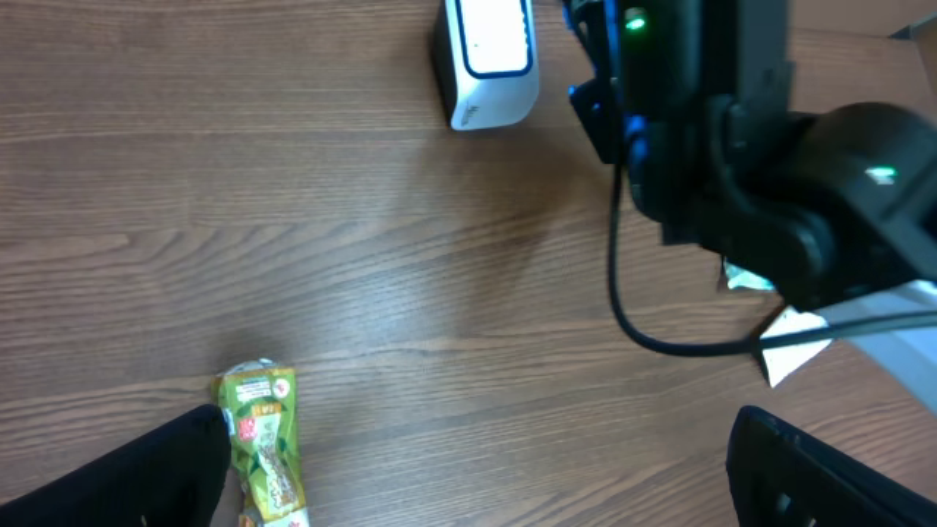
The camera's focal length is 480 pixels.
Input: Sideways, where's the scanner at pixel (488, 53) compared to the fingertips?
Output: Maybe 16 millimetres to the right.
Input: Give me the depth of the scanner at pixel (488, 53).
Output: Roughly 449 millimetres.
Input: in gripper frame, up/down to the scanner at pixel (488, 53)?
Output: Approximately 55 millimetres up.
